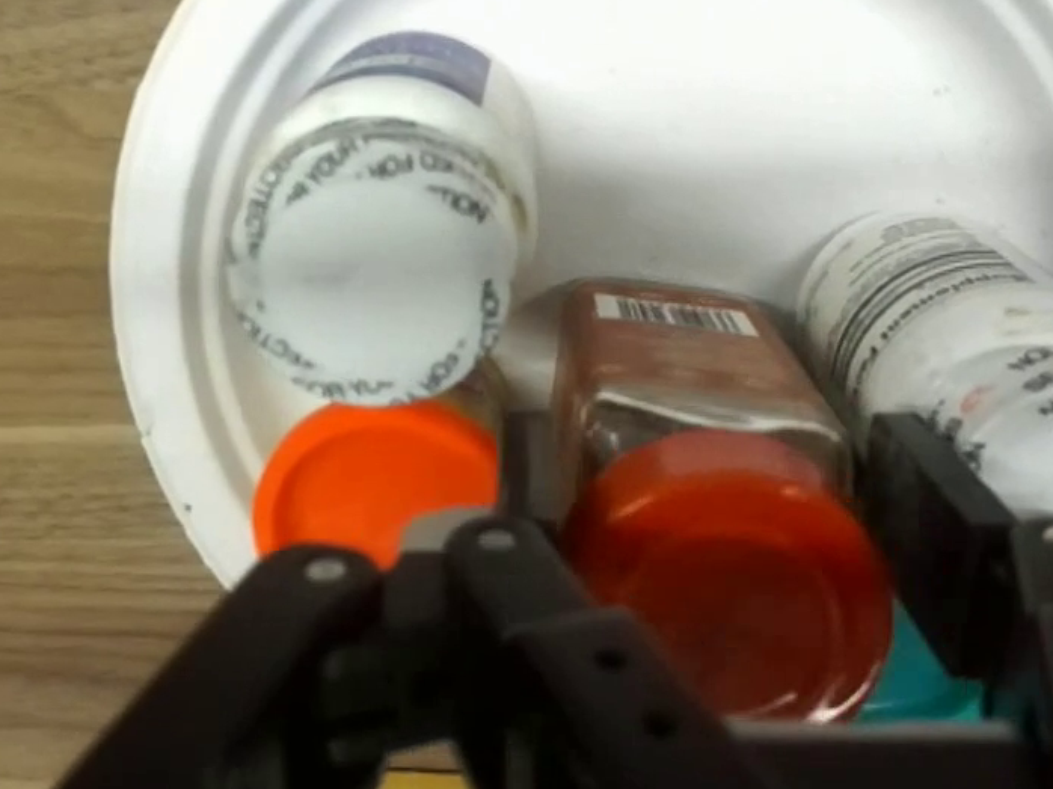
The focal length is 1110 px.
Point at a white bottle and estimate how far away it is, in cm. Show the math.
Position in the image: (383, 225)
Edges: (257, 164), (518, 271)
Size in pixels = √((518 − 257)² + (271 − 164)²) = 282 px
Actual size ≈ 3.8 cm
Depth = focal length × actual size / size in pixels = 1110 × 3.8 / 282 = 15.0 cm
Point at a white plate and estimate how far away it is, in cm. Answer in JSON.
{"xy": [813, 9], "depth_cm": 21.5}
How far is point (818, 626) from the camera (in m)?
0.14
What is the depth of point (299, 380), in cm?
15.8
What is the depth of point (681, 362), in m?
0.18
